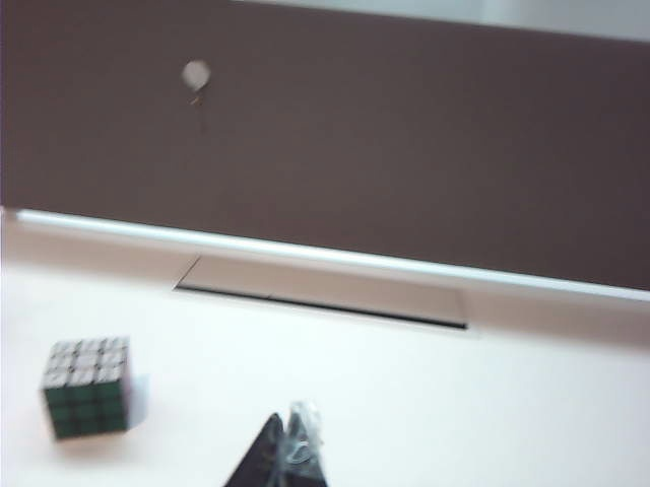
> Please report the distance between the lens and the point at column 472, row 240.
65.2 centimetres
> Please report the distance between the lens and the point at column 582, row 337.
57.6 centimetres
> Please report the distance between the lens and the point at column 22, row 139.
64.8 centimetres
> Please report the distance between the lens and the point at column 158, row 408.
41.5 centimetres
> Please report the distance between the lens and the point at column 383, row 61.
55.6 centimetres
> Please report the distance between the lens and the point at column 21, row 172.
67.2 centimetres
